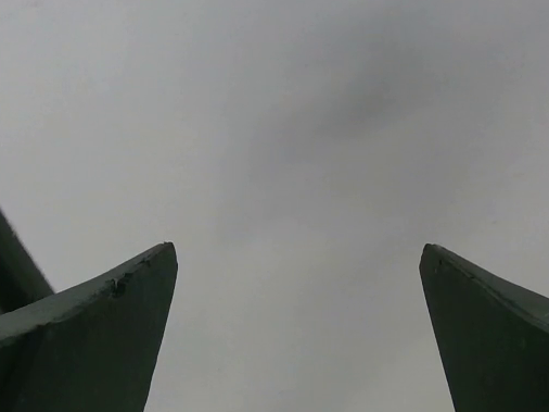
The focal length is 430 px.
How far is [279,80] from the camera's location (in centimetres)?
28.1

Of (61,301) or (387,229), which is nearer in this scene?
(61,301)

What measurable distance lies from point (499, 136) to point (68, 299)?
28.2 centimetres

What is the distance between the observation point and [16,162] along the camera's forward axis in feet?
1.000

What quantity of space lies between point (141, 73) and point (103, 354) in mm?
227

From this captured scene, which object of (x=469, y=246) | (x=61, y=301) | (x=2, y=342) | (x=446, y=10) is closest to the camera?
(x=2, y=342)

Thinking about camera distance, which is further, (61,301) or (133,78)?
(133,78)

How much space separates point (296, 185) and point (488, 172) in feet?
0.445

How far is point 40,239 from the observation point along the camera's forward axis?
0.319 m

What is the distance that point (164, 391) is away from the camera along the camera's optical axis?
0.347m

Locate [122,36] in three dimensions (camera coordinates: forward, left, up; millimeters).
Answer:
(279, 99, 110)

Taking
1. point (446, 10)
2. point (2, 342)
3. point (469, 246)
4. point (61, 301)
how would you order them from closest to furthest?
point (2, 342)
point (61, 301)
point (446, 10)
point (469, 246)

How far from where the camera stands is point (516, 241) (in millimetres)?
301

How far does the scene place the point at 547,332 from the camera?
71mm

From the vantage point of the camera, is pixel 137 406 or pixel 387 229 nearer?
pixel 137 406

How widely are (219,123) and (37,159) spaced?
0.131 meters

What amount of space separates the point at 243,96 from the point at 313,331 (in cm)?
18.2

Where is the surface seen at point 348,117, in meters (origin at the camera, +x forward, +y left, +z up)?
(0.284, -0.050, 0.059)

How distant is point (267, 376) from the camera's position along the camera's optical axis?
33.9 cm

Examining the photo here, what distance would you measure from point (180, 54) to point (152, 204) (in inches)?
4.13

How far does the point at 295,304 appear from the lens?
322mm

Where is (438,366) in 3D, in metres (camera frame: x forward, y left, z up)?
(0.330, -0.131, -0.128)

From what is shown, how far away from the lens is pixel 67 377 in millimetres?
84
